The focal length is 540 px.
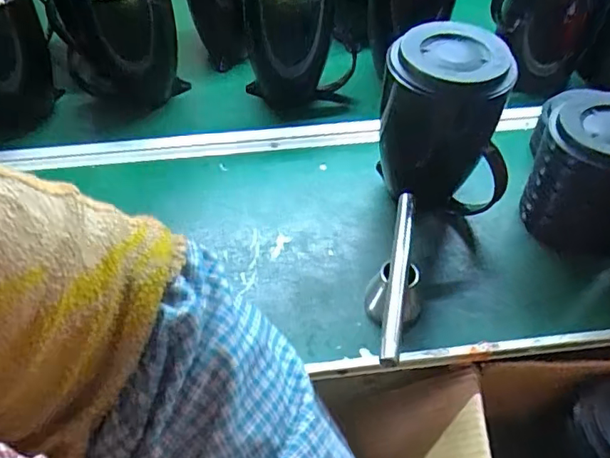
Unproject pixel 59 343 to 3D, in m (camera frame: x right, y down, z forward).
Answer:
(-0.090, 0.042, 0.196)

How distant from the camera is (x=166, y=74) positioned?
2.576 feet

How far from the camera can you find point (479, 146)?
1.970 feet

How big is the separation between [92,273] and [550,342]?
48.7 cm

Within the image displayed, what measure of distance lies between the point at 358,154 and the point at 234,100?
0.760ft

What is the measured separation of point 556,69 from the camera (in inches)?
35.30

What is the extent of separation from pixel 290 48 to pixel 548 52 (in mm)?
423

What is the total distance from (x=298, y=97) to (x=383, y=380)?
0.43m

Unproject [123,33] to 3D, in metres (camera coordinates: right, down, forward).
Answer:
(-0.256, -0.275, 0.746)

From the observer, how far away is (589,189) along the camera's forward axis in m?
0.59

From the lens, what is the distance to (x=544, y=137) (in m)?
0.63

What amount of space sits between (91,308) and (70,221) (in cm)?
3.7

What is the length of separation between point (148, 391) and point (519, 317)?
1.556ft

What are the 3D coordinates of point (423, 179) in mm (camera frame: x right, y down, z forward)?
(145, -61, 664)

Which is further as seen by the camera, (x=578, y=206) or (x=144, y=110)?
(x=144, y=110)

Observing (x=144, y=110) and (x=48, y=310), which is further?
(x=144, y=110)

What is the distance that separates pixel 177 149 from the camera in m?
0.73

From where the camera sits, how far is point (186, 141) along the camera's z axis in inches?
29.05

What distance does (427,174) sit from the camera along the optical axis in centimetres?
65.6

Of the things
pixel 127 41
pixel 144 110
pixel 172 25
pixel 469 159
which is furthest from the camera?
pixel 144 110

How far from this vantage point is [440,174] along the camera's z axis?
0.65 m

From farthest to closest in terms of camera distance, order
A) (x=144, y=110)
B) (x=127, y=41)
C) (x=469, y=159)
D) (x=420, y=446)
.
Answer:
(x=144, y=110) → (x=127, y=41) → (x=469, y=159) → (x=420, y=446)

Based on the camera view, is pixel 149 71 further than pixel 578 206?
Yes
